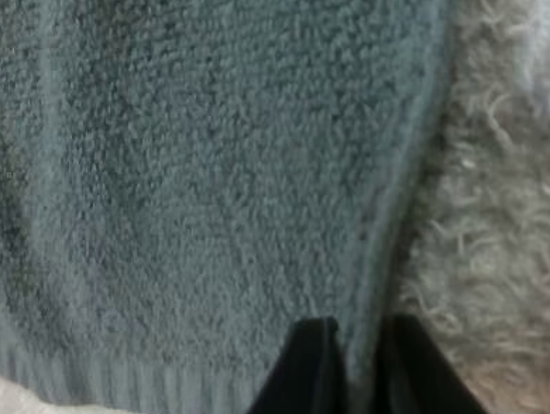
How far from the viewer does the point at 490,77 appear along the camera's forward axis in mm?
105

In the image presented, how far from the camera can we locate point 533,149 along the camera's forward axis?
0.110 metres

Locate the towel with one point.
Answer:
(141, 45)

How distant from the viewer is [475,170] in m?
0.107

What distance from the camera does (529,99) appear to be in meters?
0.109

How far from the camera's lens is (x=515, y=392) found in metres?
0.123

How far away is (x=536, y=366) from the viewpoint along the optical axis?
12.1 cm
